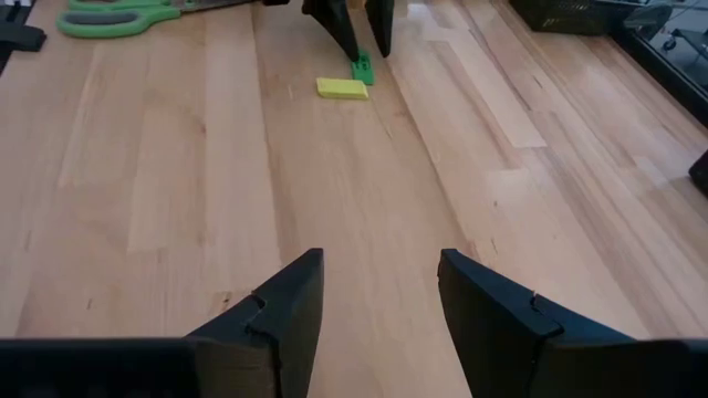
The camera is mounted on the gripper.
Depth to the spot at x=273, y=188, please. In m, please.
0.265
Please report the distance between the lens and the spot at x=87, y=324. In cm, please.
19.0
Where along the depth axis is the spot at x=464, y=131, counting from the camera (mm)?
345
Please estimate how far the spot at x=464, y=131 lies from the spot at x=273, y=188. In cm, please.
19.3
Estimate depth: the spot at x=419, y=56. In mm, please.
405
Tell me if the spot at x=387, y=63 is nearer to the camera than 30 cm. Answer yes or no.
no
